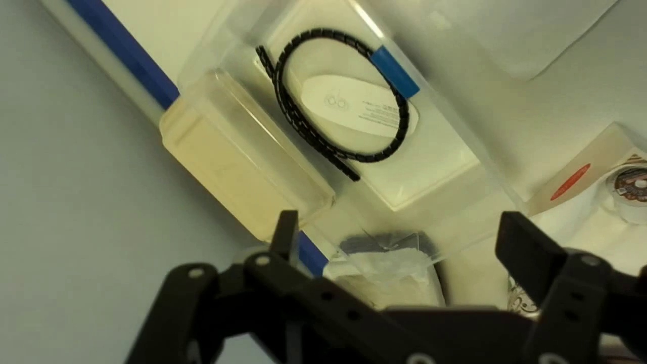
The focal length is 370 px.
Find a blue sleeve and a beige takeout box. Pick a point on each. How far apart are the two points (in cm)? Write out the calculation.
Blue sleeve: pixel (394, 72), depth ≈ 39.9 cm
Beige takeout box: pixel (212, 167), depth ≈ 47.8 cm
Offset in the image plane ≈ 24.1 cm
Depth offset = 47.8 − 39.9 = 7.9 cm
Straight-line distance = √(offset in the image plane² + depth offset²) = √(24.1² + 7.9²) = 25.4 cm
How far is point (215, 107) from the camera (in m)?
0.439
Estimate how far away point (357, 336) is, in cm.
7.7
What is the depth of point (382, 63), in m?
0.402
